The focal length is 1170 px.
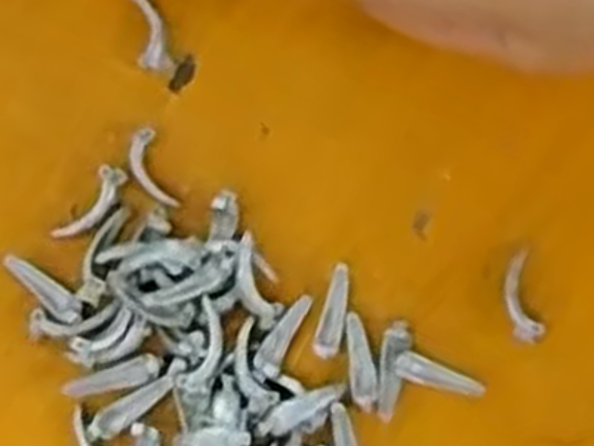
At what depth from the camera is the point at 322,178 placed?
265mm

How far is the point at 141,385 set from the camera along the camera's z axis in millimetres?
257

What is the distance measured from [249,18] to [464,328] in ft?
0.284

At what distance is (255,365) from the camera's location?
25.4 cm

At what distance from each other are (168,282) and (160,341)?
0.013 m

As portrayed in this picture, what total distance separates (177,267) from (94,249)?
0.77 inches

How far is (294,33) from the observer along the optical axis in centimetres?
27.1

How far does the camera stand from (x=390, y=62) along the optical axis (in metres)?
0.268

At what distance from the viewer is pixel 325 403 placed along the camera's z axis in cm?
25.2

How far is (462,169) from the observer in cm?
26.1

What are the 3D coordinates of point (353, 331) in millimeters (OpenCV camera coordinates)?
(12, 23, 255)

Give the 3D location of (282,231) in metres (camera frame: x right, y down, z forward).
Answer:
(-0.003, 0.002, 0.263)

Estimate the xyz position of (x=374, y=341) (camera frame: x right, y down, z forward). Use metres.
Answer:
(0.017, 0.026, 0.255)

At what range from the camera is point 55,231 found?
0.267 metres

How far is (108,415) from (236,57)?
8.4 cm

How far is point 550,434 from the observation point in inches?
9.94

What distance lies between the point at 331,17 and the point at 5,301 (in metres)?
0.096

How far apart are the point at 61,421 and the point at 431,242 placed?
0.292ft
